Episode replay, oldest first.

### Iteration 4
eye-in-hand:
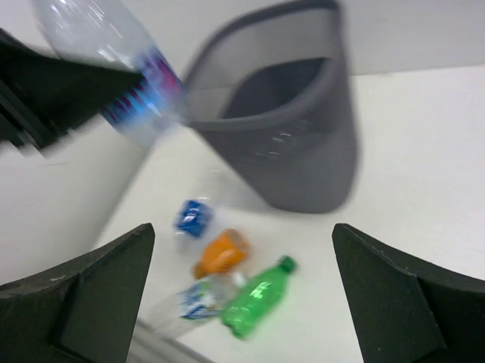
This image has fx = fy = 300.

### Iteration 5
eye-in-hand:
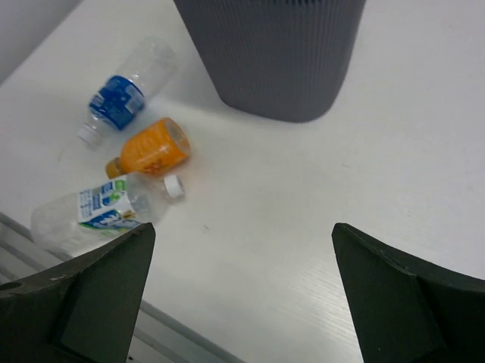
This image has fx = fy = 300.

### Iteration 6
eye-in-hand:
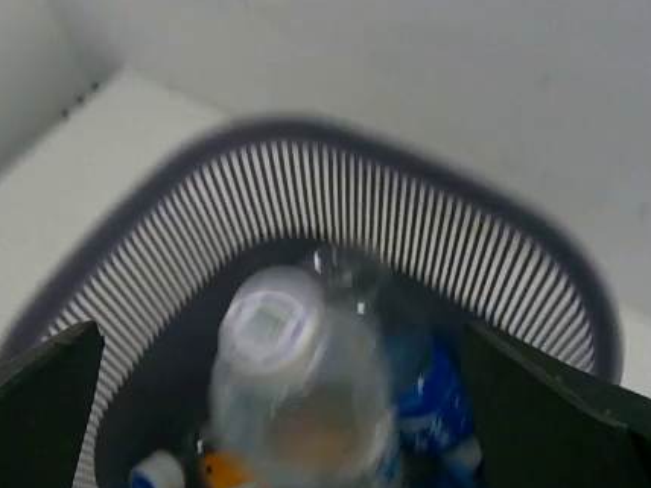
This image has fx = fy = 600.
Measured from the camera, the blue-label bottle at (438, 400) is forty centimetres away.
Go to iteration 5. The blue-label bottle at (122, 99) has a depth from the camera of forty-six centimetres.
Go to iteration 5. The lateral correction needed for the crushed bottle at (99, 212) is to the left.
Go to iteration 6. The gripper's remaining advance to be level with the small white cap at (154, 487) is five centimetres.
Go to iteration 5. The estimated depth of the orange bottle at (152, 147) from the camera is thirty-nine centimetres.
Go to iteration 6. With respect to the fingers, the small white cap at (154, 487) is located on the left.
